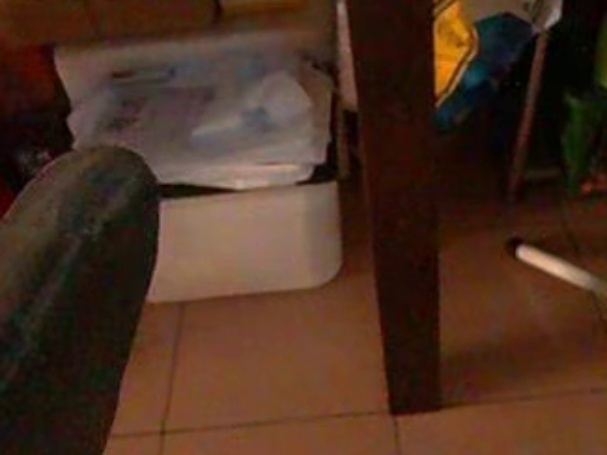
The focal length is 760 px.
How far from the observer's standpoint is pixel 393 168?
635mm

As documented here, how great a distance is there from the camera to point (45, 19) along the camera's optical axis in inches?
40.68

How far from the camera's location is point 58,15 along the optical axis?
3.370 ft

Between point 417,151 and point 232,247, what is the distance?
1.374 ft

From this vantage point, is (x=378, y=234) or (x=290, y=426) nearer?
(x=378, y=234)

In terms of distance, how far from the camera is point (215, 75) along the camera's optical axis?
98.9cm

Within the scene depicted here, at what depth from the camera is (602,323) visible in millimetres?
957

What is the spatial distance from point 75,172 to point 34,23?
104.3cm

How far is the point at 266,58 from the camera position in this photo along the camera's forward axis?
0.995 m

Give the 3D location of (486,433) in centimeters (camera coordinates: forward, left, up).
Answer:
(89.0, -21.0, -23.4)

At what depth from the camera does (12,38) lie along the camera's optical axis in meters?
1.060

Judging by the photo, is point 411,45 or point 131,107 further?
point 131,107

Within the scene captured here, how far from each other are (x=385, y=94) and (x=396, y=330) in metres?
0.310

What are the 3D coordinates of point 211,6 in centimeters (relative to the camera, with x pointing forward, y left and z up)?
(103.6, 12.6, 30.4)

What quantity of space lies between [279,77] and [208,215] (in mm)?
190

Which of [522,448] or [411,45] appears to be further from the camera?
[522,448]

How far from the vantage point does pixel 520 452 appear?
0.869 meters

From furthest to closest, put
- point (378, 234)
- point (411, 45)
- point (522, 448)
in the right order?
point (522, 448) > point (378, 234) > point (411, 45)

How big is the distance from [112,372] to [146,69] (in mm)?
985

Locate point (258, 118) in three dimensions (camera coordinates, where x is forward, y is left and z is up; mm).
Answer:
(920, 54, 133)

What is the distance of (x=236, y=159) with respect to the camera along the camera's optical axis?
2.935 feet

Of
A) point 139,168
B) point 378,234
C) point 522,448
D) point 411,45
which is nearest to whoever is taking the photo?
point 139,168

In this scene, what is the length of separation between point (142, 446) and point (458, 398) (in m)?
0.377
